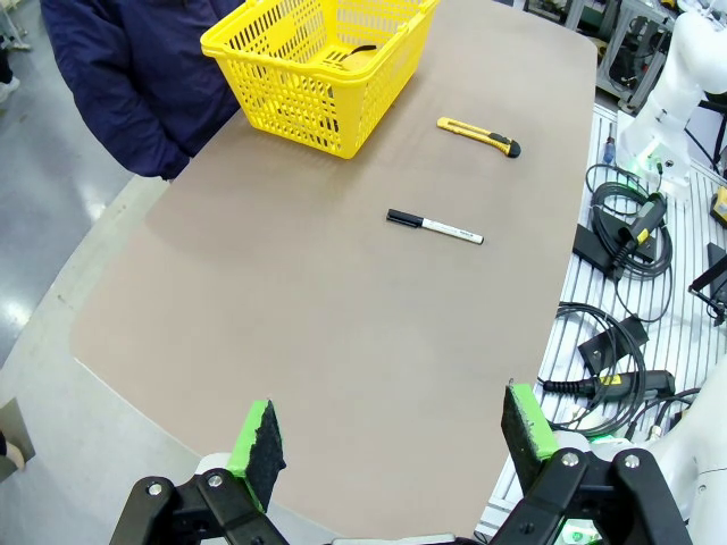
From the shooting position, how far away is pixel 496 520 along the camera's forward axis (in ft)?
1.690

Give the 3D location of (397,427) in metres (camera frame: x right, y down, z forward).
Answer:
(0.040, 0.171, 0.446)

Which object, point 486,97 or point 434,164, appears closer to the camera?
point 434,164

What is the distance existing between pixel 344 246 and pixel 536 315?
0.887 ft

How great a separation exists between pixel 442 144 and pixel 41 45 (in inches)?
164.71

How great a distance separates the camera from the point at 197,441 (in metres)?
0.433

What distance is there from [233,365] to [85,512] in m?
1.278

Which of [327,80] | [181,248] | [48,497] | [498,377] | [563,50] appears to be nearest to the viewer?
[327,80]

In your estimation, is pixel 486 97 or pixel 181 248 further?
pixel 486 97

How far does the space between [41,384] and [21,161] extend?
1520 mm

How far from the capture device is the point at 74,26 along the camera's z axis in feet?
1.410

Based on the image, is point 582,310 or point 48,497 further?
point 48,497

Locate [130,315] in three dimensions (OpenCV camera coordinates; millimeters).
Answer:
(-315, 52, 499)

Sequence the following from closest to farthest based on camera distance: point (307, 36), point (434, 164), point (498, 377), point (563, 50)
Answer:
point (498, 377)
point (434, 164)
point (307, 36)
point (563, 50)

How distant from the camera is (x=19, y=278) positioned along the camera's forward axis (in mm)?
1497

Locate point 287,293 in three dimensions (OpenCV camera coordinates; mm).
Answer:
(-93, 21, 517)

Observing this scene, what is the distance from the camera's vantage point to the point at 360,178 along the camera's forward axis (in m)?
0.597

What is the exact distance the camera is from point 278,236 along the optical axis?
0.553 m

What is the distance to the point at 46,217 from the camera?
1.656 meters

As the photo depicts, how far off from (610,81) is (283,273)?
8.170 ft

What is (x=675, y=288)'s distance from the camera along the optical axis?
0.682 meters

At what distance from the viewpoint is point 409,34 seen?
498 mm

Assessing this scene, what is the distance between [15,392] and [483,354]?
1834 mm
